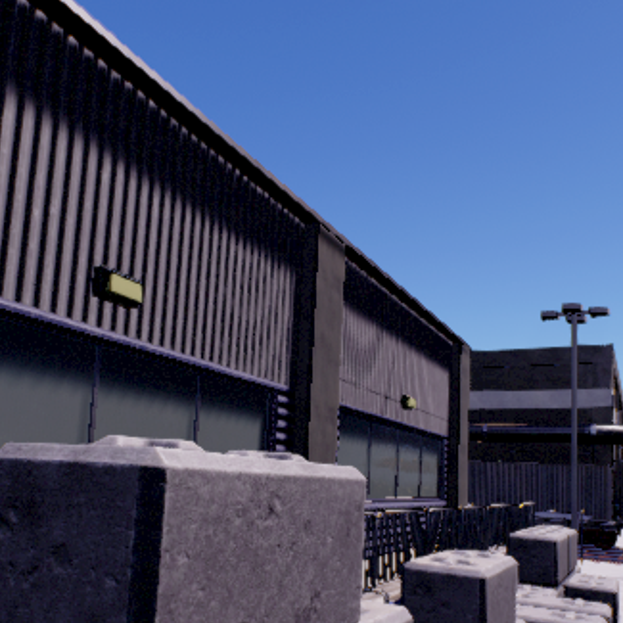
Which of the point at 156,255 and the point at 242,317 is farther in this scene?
the point at 242,317

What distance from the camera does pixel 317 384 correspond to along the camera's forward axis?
28.5 ft

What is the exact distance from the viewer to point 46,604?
218 centimetres

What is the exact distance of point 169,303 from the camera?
6371 mm

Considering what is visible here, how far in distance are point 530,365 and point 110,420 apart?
33698mm

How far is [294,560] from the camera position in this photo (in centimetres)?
288

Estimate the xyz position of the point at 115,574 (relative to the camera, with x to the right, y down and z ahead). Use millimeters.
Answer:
(-703, 945, 2061)

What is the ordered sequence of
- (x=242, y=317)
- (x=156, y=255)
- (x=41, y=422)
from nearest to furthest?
1. (x=41, y=422)
2. (x=156, y=255)
3. (x=242, y=317)

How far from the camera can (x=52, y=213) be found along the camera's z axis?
5200 millimetres

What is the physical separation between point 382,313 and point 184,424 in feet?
19.5

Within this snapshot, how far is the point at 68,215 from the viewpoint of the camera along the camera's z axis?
534 cm

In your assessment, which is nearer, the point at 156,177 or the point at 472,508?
the point at 156,177

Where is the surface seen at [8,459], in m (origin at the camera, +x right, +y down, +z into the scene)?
(-1.28, 0.63, 2.47)

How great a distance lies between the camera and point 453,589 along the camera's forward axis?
21.5 ft

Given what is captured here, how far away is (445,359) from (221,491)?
13.4 metres

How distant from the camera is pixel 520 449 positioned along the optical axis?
35095 millimetres

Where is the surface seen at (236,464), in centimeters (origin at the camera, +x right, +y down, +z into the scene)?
(-33, 68, 258)

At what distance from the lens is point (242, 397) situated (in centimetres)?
759

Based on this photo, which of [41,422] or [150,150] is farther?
[150,150]

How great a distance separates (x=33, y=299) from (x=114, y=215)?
1.26m

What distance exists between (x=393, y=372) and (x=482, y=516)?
127 inches

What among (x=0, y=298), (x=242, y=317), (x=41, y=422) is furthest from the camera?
(x=242, y=317)

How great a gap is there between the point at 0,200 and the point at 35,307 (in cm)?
83
